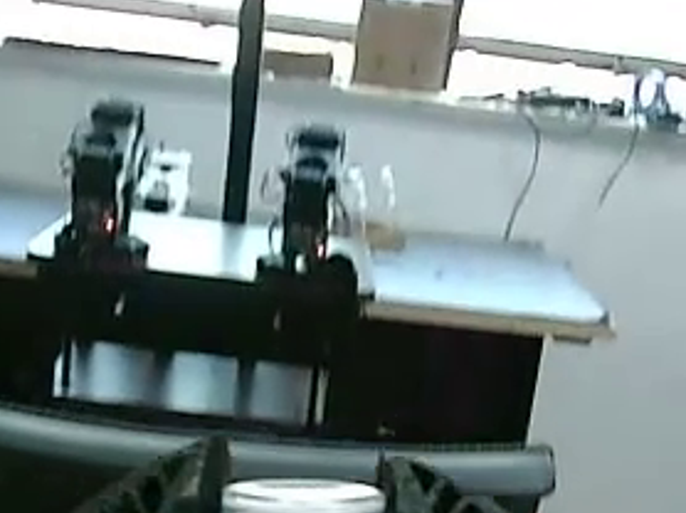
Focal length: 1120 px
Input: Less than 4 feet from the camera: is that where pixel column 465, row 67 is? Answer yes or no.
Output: No.
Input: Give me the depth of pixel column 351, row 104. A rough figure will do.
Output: 7 feet.
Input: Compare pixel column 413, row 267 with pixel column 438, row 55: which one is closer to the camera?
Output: Pixel column 413, row 267.
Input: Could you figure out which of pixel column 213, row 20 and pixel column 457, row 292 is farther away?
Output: Pixel column 213, row 20.
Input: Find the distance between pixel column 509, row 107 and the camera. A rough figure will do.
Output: 7 feet.
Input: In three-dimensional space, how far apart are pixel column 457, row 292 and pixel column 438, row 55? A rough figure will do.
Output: 2 feet.
